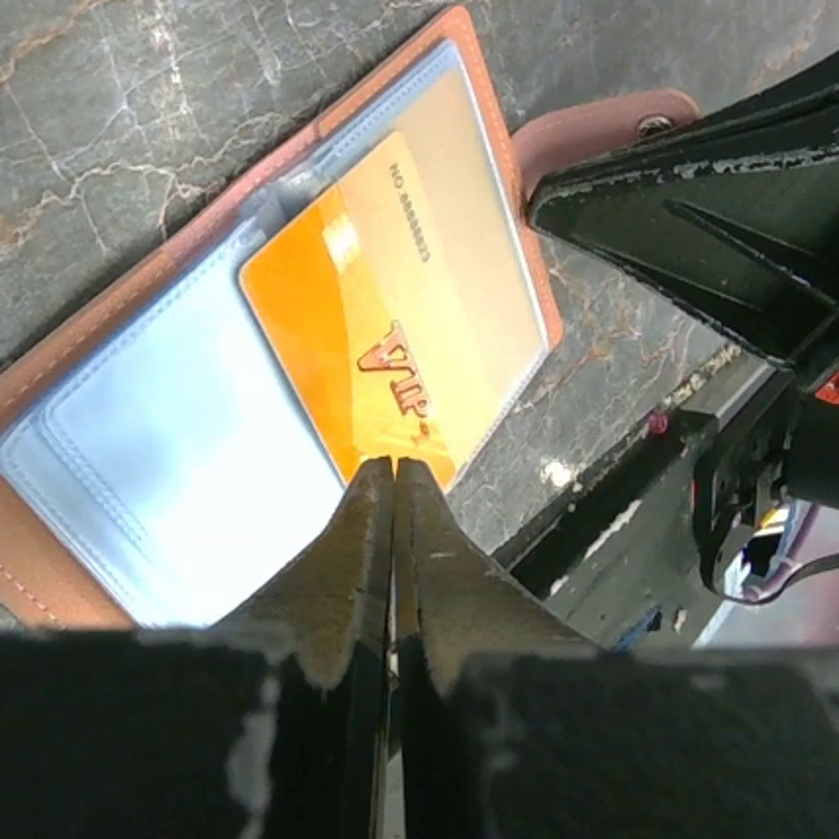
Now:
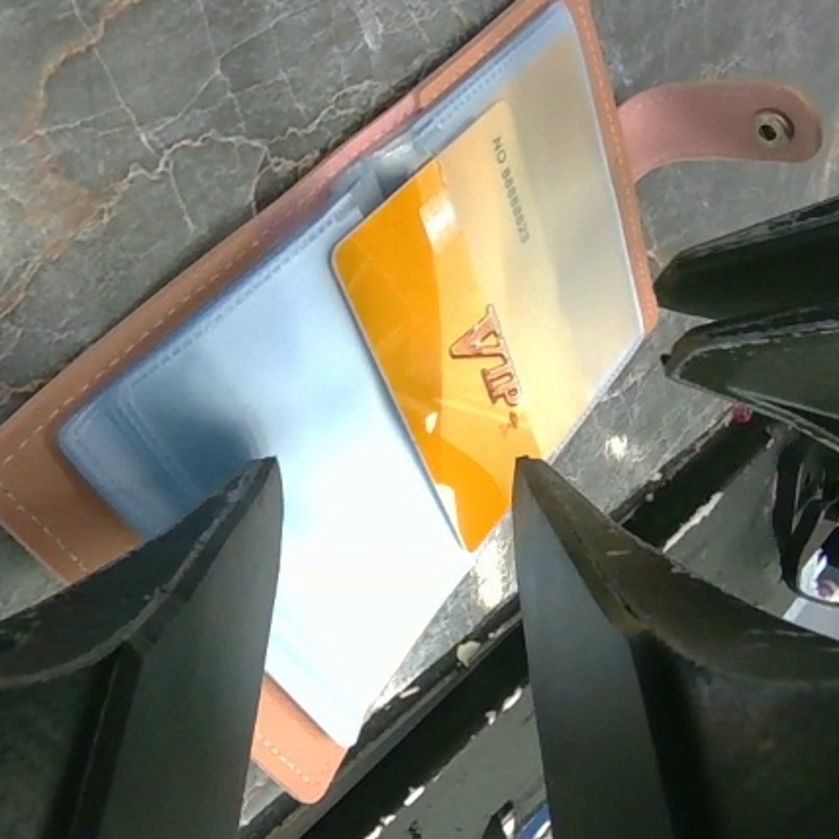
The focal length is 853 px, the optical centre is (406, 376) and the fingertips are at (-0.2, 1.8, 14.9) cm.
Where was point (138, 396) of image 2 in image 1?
[60, 411]
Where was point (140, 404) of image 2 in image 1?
[62, 418]
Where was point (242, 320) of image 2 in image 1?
[155, 337]
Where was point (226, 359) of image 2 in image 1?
[143, 374]
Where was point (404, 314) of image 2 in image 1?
[312, 330]
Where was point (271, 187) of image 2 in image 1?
[180, 211]
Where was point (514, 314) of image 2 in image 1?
[420, 329]
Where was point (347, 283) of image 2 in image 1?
[255, 301]
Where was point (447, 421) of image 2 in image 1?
[359, 432]
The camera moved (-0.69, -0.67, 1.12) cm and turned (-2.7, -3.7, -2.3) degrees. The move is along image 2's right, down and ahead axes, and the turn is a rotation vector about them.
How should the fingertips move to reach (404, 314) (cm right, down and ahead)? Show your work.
Match in image 1: (312, 330)
Lens distortion: small
Without the rotation = (312, 330) rotated by (2.7, 3.7, 2.3) degrees = (370, 287)
Parallax in x = 370 - 404 = -34 px
Pixels from centre = 370 - 406 = -36 px
Depth = (focal length · move right - pixels from centre · move ahead) / parallax = (853 · (-0.69) - (-36) · 1.12) / (-34) = (-588.57 - (-40.32)) / (-34) = -548.25 / (-34) = 16.1 cm
Right of the camera = (x - centre x) · depth / focal length = (404 - 406) · 16.1 / 853 = 0.0 cm
Down from the camera = (y - centre y) · depth / focal length = (314 - 376) · 16.1 / 853 = -1.2 cm
Offset = (right, down, depth) - fingertips = (0.0, -1.2, 16.1) - (-0.2, 1.8, 14.9) = (0.2, -3.0, 1.2) cm
Between the fingers? no
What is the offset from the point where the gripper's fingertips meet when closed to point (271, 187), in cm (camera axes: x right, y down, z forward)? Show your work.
Match in image 1: (180, 211)
Lens distortion: small
Without the rotation = (180, 211) rotated by (2.7, 3.7, 2.3) degrees = (244, 164)
Parallax in x = 244 - 271 = -27 px
Pixels from centre = 244 - 406 = -162 px
Depth = (focal length · move right - pixels from centre · move ahead) / parallax = (853 · (-0.69) - (-162) · 1.12) / (-27) = (-588.57 - (-181.44)) / (-27) = -407.13 / (-27) = 15.1 cm
Right of the camera = (x - centre x) · depth / focal length = (271 - 406) · 15.1 / 853 = -2.4 cm
Down from the camera = (y - centre y) · depth / focal length = (187 - 376) · 15.1 / 853 = -3.3 cm
Offset = (right, down, depth) - fingertips = (-2.4, -3.3, 15.1) - (-0.2, 1.8, 14.9) = (-2.2, -5.1, 0.2) cm
Between the fingers? no
